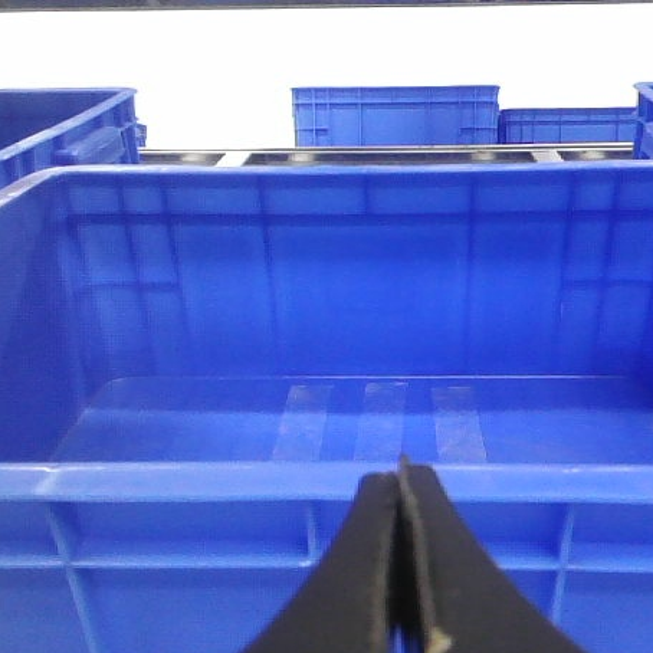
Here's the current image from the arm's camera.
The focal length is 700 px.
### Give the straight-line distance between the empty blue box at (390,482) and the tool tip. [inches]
0.5 inches.

